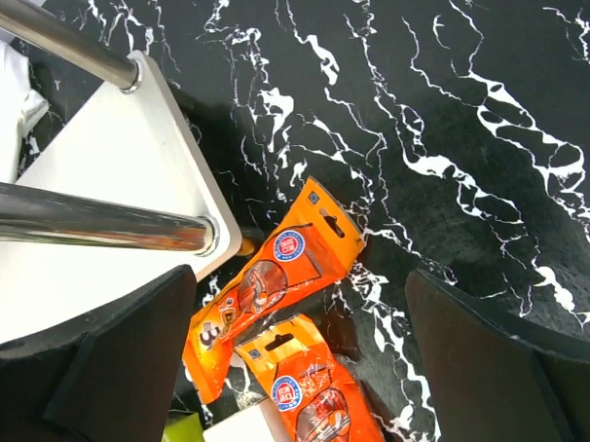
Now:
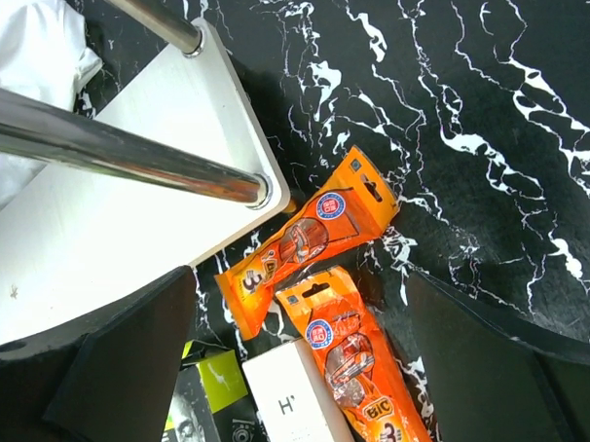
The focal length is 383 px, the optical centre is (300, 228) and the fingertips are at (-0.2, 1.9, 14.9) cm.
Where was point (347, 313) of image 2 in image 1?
[315, 367]
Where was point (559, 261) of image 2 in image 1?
[547, 292]
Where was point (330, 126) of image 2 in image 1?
[285, 156]
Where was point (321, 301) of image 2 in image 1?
[286, 354]
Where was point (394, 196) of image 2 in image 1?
[359, 229]
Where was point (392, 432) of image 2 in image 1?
out of view
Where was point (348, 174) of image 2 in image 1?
[306, 208]
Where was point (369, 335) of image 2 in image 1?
[343, 390]
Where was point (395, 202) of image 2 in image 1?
[360, 237]
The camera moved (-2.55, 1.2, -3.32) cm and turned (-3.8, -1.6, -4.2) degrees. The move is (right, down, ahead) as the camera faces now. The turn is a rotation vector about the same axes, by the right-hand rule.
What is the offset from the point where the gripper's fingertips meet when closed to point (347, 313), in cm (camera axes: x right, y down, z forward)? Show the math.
Same point in image 1: (315, 367)
Lens distortion: small
Corrected for the turn = (315, 367) rotated by (3.8, 1.6, 4.2) degrees = (316, 340)
Parallax in x = 316 - 347 = -31 px
Pixels from centre = 316 - 300 = 16 px
Depth = (focal length * move right - pixels from centre * move ahead) / parallax = (383 * (-2.55) - 16 * (-3.32)) / (-31) = (-976.65 - (-53.12)) / (-31) = -923.53 / (-31) = 29.8 cm
Right of the camera = (x - centre x) * depth / focal length = (347 - 300) * 29.8 / 383 = 3.7 cm
Down from the camera = (y - centre y) * depth / focal length = (313 - 228) * 29.8 / 383 = 6.6 cm
Offset = (right, down, depth) - fingertips = (3.7, 6.6, 29.8) - (-0.2, 1.9, 14.9) = (3.9, 4.7, 14.9) cm
Between the fingers? no
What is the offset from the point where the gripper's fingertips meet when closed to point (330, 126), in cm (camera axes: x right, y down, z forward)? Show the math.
Same point in image 1: (285, 156)
Lens distortion: small
Corrected for the turn = (285, 156) rotated by (3.8, 1.6, 4.2) degrees = (302, 129)
Parallax in x = 302 - 330 = -28 px
Pixels from centre = 302 - 300 = 2 px
Depth = (focal length * move right - pixels from centre * move ahead) / parallax = (383 * (-2.55) - 2 * (-3.32)) / (-28) = (-976.65 - (-6.64)) / (-28) = -970.01 / (-28) = 34.6 cm
Right of the camera = (x - centre x) * depth / focal length = (330 - 300) * 34.6 / 383 = 2.7 cm
Down from the camera = (y - centre y) * depth / focal length = (126 - 228) * 34.6 / 383 = -9.2 cm
Offset = (right, down, depth) - fingertips = (2.7, -9.2, 34.6) - (-0.2, 1.9, 14.9) = (2.9, -11.1, 19.7) cm
Between the fingers? no
